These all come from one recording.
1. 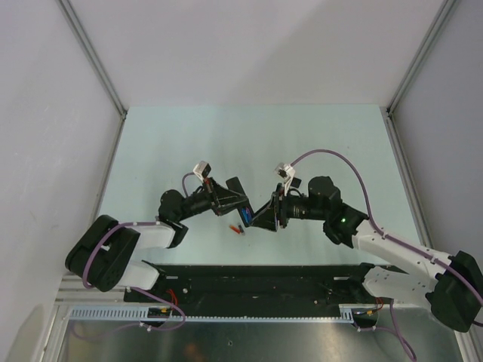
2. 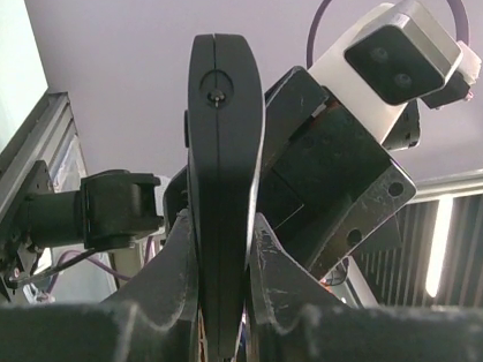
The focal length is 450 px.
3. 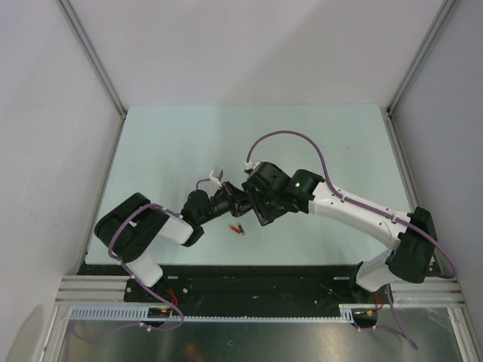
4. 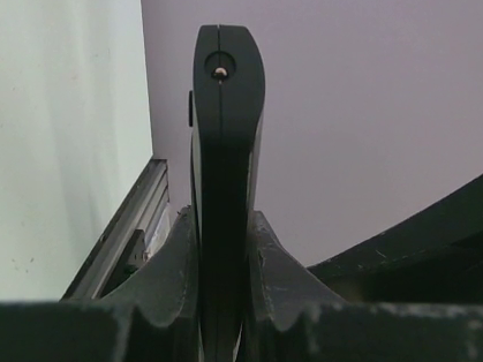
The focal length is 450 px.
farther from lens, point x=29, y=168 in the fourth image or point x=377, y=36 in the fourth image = point x=377, y=36 in the fourth image
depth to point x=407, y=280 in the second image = 400.3 centimetres
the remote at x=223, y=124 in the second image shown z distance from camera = 7.7 centimetres
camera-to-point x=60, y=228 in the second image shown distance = 49.8 centimetres
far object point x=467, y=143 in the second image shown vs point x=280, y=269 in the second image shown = point x=467, y=143 in the second image shown
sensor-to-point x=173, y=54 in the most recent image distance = 70.3 centimetres
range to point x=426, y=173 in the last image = 77.2 centimetres
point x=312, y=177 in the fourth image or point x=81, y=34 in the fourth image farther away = point x=312, y=177 in the fourth image
